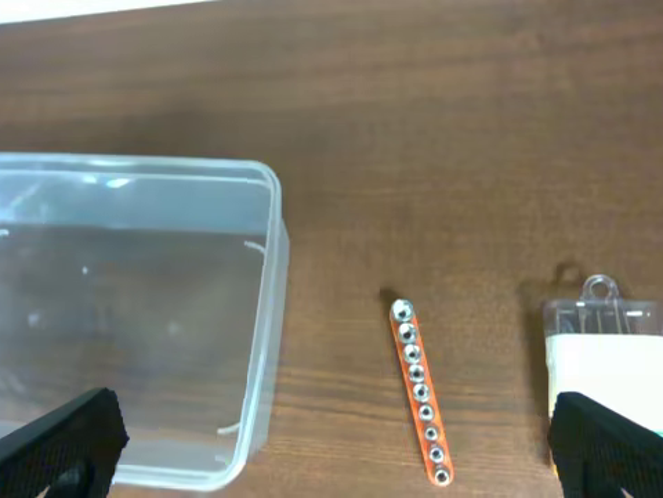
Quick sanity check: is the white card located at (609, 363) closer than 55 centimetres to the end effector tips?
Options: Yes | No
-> Yes
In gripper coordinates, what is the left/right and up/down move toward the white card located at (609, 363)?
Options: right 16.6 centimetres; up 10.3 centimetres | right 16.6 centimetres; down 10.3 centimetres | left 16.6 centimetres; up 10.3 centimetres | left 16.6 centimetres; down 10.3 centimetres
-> right 16.6 centimetres; down 10.3 centimetres
